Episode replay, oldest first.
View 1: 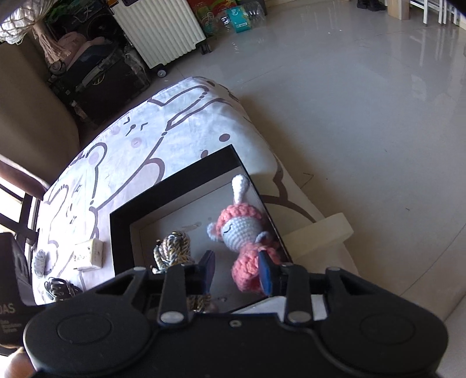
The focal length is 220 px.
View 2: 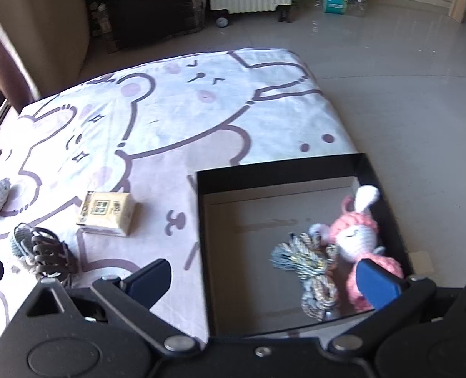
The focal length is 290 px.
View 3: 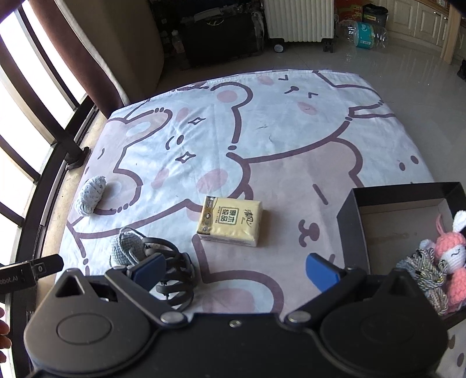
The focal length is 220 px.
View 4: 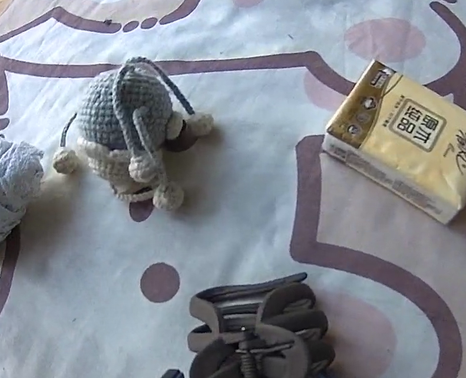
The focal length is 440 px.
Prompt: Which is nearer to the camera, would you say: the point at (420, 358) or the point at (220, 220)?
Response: point at (420, 358)

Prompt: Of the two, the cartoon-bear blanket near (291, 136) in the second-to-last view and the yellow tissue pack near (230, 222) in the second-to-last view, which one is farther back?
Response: cartoon-bear blanket

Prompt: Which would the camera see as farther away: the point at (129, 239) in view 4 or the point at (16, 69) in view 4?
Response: point at (16, 69) in view 4

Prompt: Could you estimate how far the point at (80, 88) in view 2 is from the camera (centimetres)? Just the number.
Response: 58.6

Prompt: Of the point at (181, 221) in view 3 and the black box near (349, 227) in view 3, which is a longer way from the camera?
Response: point at (181, 221) in view 3

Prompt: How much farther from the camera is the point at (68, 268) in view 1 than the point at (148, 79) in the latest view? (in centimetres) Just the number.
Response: 14.6

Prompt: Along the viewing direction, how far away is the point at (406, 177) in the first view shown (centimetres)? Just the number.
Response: 38.9

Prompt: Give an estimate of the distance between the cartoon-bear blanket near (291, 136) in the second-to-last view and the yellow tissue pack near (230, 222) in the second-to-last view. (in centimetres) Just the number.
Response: 19.0

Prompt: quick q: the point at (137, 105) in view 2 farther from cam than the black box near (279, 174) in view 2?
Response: Yes

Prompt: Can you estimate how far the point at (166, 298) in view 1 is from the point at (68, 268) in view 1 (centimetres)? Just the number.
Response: 47.5

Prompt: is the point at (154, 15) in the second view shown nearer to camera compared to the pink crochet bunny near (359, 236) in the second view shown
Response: No

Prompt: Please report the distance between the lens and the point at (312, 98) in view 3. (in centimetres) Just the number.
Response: 39.9

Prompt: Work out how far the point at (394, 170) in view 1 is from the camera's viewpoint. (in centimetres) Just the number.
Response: 40.6

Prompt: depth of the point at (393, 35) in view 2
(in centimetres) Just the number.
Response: 100.5

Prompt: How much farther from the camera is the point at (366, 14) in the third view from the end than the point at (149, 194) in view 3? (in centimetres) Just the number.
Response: 80.6

